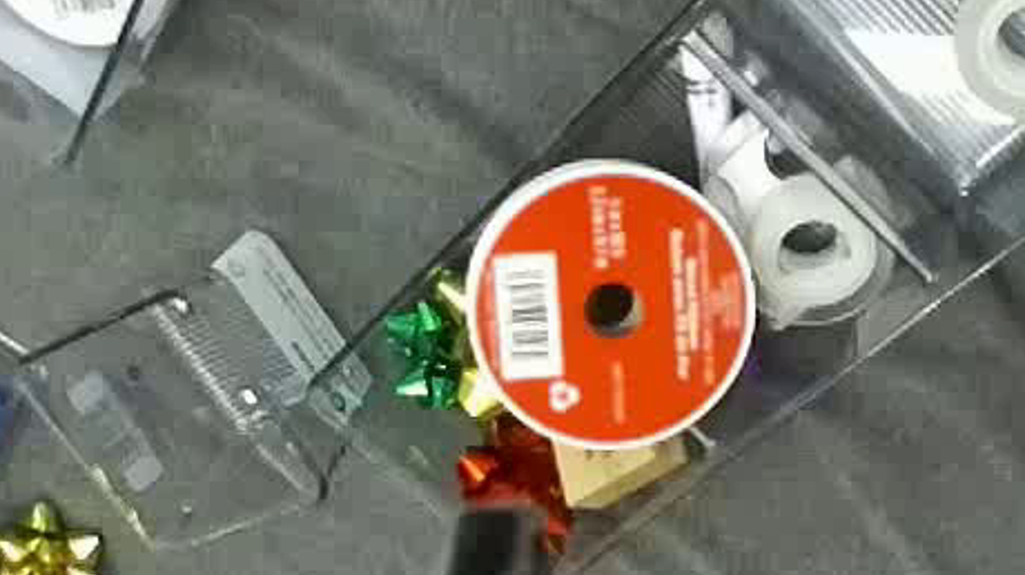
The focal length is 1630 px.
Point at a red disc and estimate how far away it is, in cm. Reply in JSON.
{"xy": [607, 284], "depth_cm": 57.0}
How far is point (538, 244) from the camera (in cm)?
56.2
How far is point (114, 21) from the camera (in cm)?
59.2
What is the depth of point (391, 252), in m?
0.66
